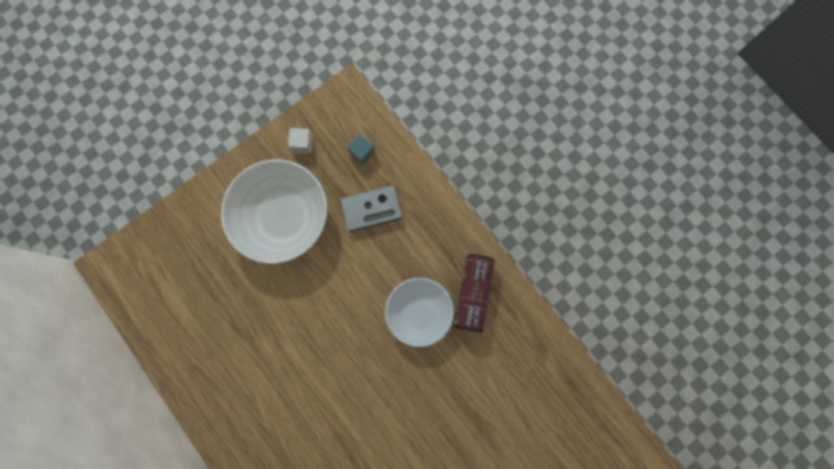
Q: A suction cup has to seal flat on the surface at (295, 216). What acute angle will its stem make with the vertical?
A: 0°
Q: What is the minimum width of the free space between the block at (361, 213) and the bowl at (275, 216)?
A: 4 centimeters
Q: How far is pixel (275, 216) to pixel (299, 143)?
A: 14 centimeters
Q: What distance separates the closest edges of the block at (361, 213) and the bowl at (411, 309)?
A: 12 centimeters
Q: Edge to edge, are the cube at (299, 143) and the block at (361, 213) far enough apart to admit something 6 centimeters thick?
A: yep
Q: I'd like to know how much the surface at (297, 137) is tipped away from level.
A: 0°
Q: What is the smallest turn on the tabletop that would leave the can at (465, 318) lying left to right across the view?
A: 79°
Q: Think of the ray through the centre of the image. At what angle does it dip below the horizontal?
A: 80°
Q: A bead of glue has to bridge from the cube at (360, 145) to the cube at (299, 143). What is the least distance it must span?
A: 7 centimeters
